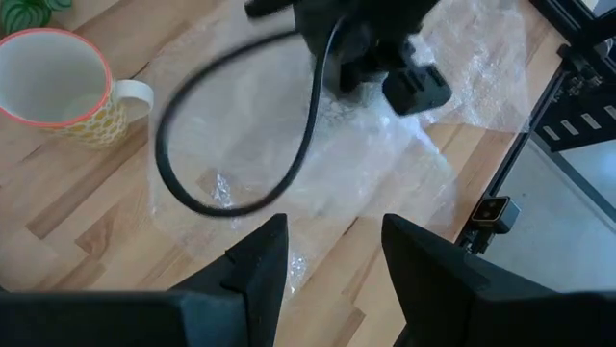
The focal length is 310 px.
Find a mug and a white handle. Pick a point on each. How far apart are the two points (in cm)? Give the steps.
Mug: at (63, 94), depth ≈ 32.6 cm
White handle: at (131, 90), depth ≈ 28.0 cm
Gap across the image ≈ 10.0 cm
Depth gap = 32.6 − 28.0 = 4.6 cm
Total distance = √(gap across the image² + depth gap²) = √(10.0² + 4.6²) = 11.0 cm
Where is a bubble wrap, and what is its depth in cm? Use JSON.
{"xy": [377, 172], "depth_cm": 43.1}
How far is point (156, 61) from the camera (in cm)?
37.6
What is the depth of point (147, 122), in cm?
36.1
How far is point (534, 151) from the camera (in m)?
1.60
